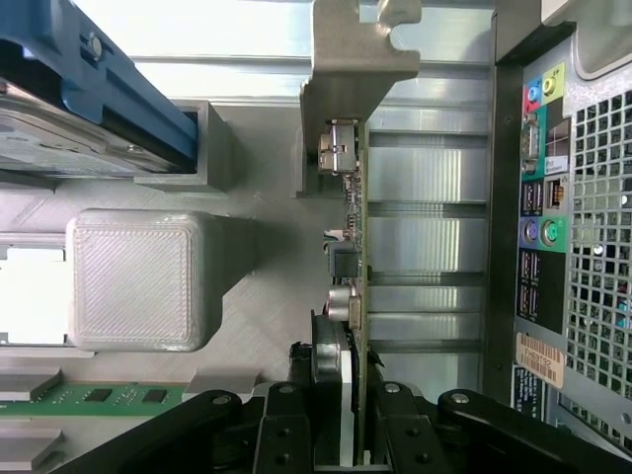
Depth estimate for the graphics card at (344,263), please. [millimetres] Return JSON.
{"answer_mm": 130}
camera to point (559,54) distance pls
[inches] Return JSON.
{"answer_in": 7}
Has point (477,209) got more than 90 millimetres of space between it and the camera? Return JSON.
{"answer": true}
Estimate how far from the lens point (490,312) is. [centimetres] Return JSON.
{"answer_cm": 21}
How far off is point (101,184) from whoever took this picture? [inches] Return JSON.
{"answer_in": 8}
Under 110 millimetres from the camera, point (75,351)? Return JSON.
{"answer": false}
